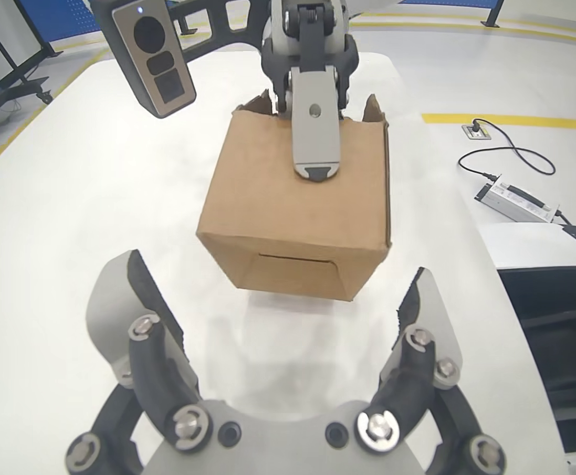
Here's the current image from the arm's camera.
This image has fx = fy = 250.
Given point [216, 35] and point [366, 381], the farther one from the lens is point [216, 35].
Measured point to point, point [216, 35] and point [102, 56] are 3.18 m apart.
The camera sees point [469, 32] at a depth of 2.21 m.
